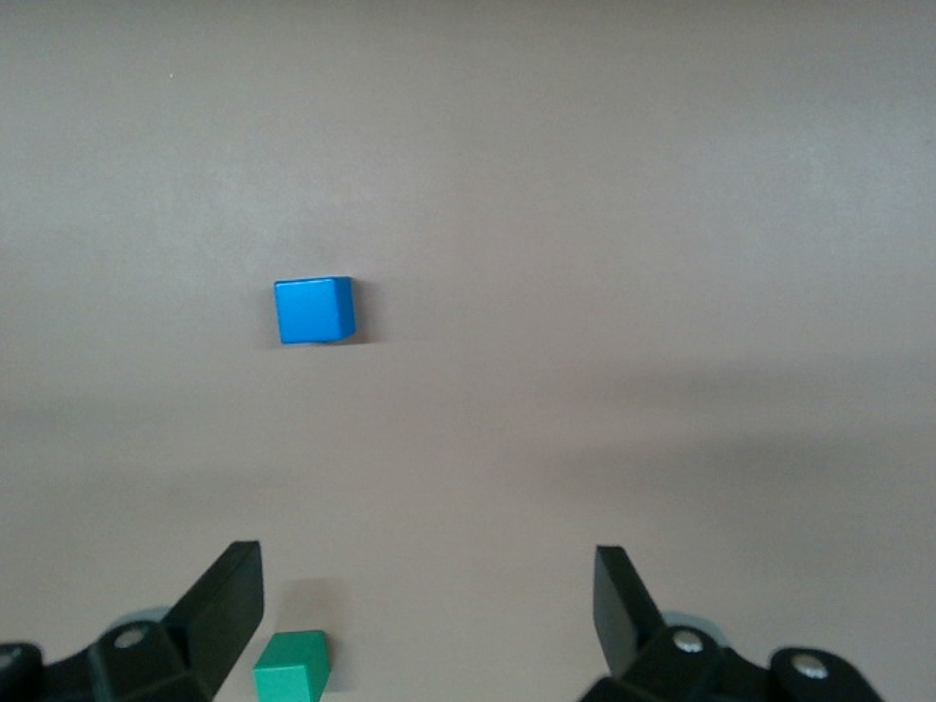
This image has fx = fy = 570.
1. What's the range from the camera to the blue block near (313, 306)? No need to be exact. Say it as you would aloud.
forty-four centimetres
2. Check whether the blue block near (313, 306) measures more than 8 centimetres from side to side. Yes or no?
no
